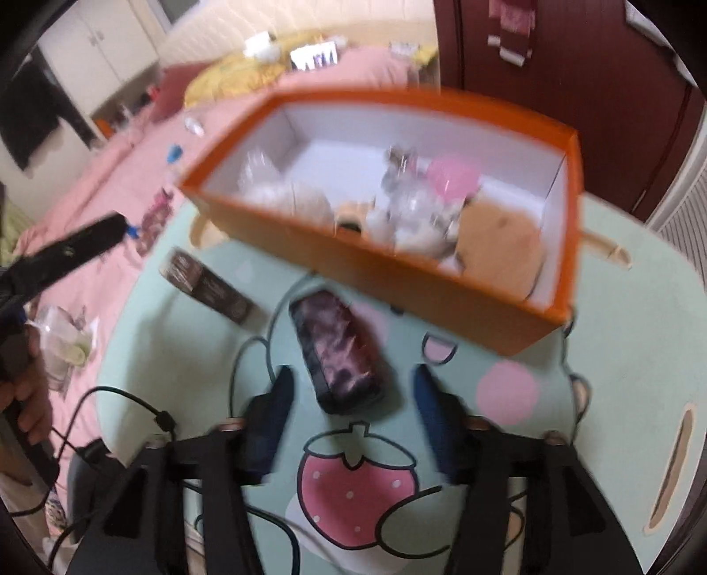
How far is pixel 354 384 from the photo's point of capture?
11.2 cm

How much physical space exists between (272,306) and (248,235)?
0.055 meters

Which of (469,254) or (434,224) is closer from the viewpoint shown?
(469,254)

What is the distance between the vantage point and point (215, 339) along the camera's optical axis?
0.553ft

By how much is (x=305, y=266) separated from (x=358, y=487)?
132mm

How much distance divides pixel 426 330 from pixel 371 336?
0.029 meters

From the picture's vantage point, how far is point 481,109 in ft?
0.461

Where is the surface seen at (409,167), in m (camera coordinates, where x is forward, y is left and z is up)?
(0.184, -0.042, 0.100)

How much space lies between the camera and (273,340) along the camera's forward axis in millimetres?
159

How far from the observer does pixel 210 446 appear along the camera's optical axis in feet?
0.204

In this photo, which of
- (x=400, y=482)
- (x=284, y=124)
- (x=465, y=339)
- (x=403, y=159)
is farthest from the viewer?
(x=284, y=124)

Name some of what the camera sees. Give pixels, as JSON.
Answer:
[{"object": "dark purple pouch", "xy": [340, 358]}, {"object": "box", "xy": [398, 283]}, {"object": "brown carton", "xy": [208, 288]}, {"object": "black cable", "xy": [163, 421]}]

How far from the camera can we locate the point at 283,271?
17.8 centimetres

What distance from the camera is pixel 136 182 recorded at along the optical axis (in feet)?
1.841

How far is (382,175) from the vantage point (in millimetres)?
188

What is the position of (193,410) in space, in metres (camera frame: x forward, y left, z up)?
(0.150, 0.107, -0.073)

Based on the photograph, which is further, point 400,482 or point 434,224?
point 434,224

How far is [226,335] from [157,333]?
0.083 m
